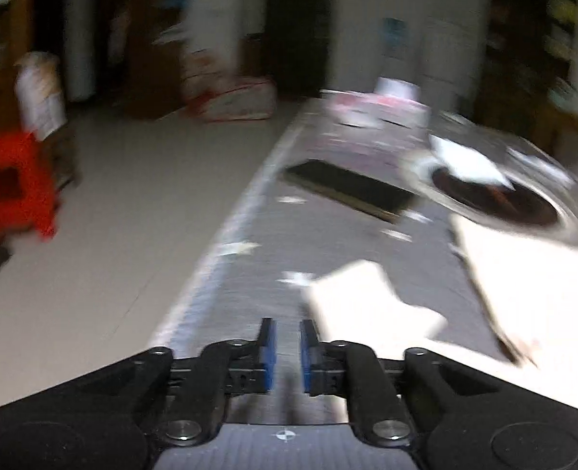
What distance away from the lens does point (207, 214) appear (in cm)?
175.8

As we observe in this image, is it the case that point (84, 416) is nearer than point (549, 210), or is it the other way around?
point (84, 416)

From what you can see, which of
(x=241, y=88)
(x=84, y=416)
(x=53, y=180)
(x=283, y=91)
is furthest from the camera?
(x=283, y=91)

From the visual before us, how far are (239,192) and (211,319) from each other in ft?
5.934

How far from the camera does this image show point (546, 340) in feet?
0.703

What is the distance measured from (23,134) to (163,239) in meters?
0.871

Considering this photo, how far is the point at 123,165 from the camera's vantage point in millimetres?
2279

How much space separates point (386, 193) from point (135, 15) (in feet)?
12.122

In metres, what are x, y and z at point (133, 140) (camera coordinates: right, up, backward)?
(-1.324, 0.807, -2.765)

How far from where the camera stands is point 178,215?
1.735 m

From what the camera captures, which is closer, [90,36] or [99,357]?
[99,357]

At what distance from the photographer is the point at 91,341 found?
1.005 m

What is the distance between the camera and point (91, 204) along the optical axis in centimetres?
176.9

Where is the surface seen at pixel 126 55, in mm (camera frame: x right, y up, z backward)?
(-1690, 1883, -3107)

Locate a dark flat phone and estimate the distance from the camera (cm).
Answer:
(348, 189), 41.4 cm

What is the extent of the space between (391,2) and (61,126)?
4234 millimetres

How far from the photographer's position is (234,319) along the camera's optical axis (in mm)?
235

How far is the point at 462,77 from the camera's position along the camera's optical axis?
3.984 m
